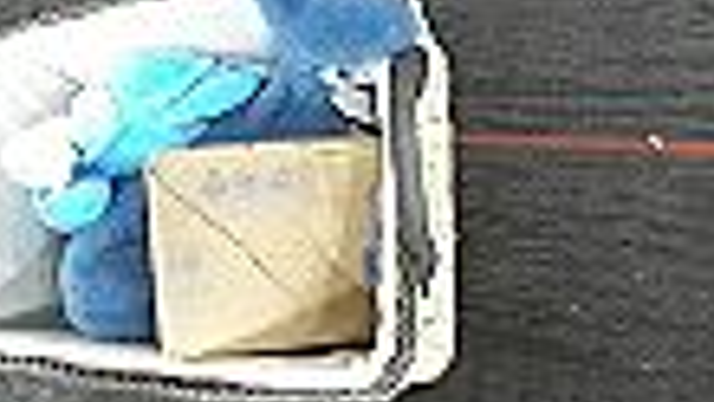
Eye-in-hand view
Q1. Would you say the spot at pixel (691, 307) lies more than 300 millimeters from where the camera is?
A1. yes

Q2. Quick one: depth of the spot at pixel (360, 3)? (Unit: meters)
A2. 0.336 meters

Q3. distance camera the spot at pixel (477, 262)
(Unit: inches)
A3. 19.3 inches

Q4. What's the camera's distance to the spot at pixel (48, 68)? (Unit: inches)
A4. 20.1 inches

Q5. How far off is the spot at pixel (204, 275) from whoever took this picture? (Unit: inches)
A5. 14.0 inches

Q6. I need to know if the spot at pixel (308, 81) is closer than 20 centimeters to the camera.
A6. no

